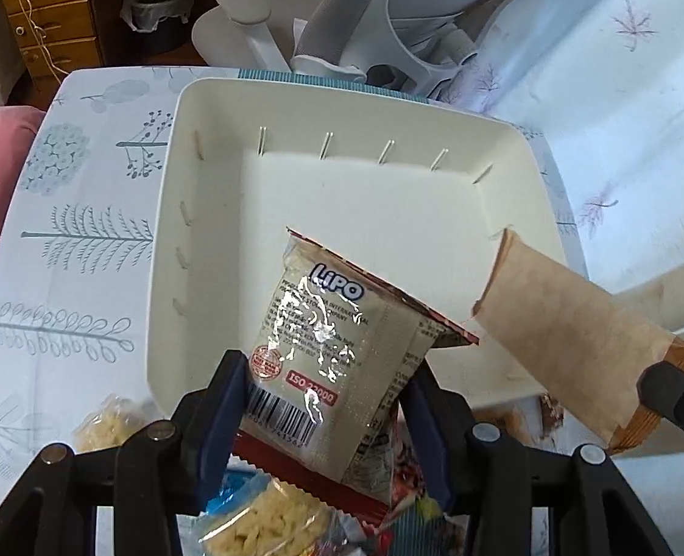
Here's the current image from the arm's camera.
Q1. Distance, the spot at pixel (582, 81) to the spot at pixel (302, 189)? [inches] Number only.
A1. 15.9

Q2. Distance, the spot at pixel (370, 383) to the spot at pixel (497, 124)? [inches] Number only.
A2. 12.3

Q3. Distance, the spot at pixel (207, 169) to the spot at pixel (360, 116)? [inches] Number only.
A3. 5.7

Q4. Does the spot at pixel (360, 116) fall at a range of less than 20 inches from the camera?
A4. yes

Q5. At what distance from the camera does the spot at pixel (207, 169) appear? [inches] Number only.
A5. 12.3

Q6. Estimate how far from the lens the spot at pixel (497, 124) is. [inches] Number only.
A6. 12.5

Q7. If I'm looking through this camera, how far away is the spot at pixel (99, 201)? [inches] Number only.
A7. 11.0

